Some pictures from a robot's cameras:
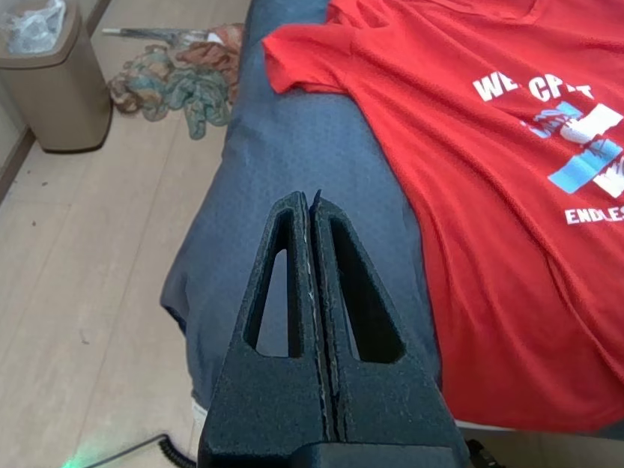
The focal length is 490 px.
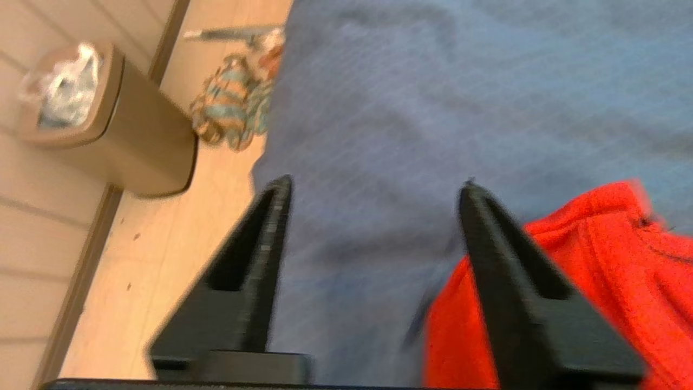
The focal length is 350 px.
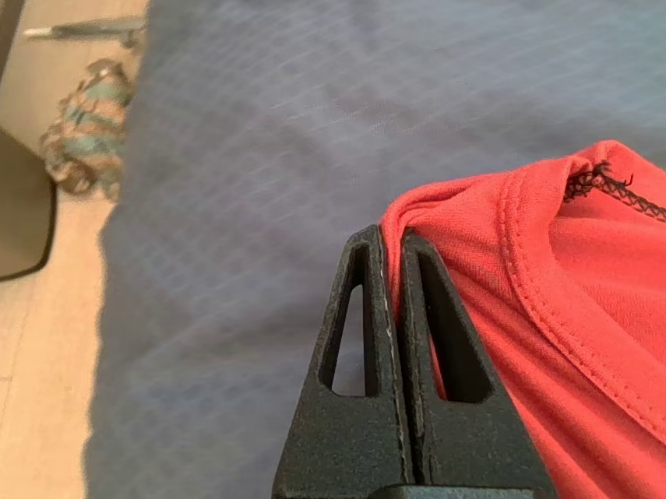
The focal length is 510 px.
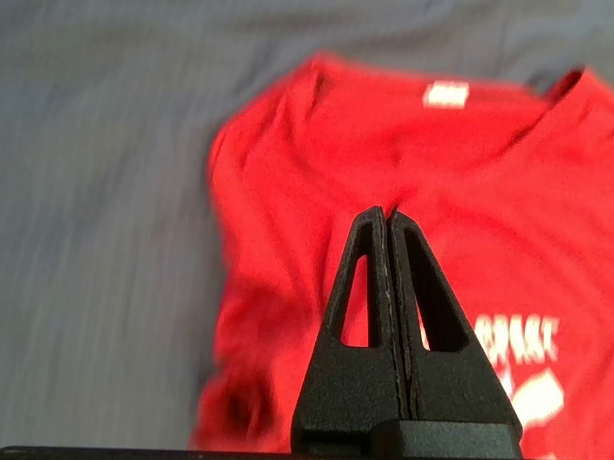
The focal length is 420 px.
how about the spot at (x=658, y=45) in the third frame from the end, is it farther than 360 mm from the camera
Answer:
no
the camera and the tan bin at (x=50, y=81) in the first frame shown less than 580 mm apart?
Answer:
no
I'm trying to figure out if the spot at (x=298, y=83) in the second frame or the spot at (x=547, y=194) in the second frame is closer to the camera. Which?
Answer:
the spot at (x=547, y=194) in the second frame
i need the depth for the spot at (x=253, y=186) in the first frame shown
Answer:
449 mm
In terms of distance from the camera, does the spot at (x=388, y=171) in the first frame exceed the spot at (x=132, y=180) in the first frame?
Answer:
no
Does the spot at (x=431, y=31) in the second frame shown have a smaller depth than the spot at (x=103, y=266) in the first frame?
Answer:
yes
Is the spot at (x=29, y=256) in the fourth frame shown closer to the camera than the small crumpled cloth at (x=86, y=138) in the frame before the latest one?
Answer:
yes
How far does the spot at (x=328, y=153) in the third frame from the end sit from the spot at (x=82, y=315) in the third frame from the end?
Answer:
1024 mm
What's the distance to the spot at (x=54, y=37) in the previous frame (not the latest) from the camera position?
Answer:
1039 mm
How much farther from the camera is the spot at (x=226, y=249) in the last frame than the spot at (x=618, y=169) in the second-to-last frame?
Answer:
90 mm
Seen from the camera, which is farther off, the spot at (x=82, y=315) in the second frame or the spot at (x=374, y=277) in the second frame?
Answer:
the spot at (x=82, y=315) in the second frame
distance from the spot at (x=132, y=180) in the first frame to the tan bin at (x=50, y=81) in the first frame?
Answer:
308 mm
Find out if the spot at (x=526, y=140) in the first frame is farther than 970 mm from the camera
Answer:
no
